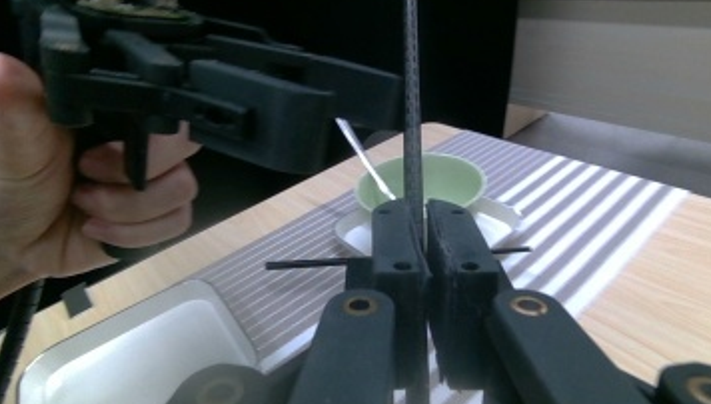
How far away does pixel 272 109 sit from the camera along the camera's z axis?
13.8 centimetres

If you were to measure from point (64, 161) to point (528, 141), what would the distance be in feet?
6.730

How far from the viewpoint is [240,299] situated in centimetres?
40.7

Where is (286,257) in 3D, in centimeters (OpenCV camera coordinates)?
(-7.0, 5.7, 45.1)

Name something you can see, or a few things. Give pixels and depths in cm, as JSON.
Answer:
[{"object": "rod", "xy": [412, 91], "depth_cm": 14.5}]

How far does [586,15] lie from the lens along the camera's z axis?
4.683 ft

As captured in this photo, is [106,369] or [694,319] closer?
[694,319]

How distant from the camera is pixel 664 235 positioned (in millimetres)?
389

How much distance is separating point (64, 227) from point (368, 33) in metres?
1.329

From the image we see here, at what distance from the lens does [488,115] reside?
146.8 centimetres

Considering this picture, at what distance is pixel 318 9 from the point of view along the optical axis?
4.127 ft

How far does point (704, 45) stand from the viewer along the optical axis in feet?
3.931

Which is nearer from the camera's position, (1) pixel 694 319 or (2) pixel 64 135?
(2) pixel 64 135

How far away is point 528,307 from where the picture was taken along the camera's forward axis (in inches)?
2.57

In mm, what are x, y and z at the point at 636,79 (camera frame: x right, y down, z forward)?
(930, -407, 1385)

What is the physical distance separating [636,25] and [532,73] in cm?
40.7

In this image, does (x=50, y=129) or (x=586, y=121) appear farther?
(x=586, y=121)

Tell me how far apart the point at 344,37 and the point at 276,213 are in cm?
96.9
